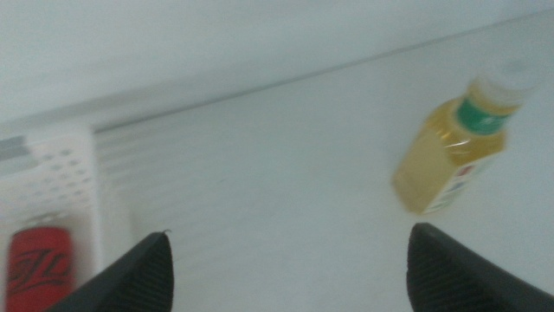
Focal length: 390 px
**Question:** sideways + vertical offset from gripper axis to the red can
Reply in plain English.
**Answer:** Just 8.2 inches to the left and 5.7 inches down.

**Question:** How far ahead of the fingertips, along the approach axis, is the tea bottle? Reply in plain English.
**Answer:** I'd say 8.4 inches.

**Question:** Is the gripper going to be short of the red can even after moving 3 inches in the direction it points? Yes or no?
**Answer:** Yes

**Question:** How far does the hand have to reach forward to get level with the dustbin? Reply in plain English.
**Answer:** 8.9 inches in the pointing direction.

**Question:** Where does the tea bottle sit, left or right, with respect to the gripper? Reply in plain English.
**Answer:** Going by the photo, right.

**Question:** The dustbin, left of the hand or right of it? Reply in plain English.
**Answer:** I'd say left.

